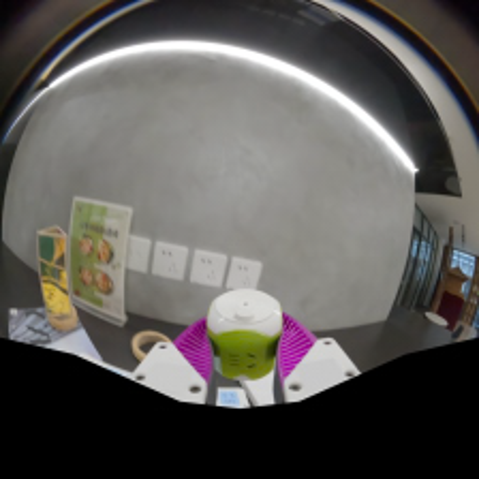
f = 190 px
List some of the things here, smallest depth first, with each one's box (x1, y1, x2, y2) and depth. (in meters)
- beige tape roll: [130, 331, 171, 361], 0.339 m
- green menu sign: [68, 197, 133, 325], 0.363 m
- white wall socket: [126, 235, 152, 274], 0.439 m
- white wall socket: [152, 242, 188, 280], 0.460 m
- white wall socket: [190, 250, 227, 287], 0.485 m
- white wall socket: [227, 257, 263, 289], 0.508 m

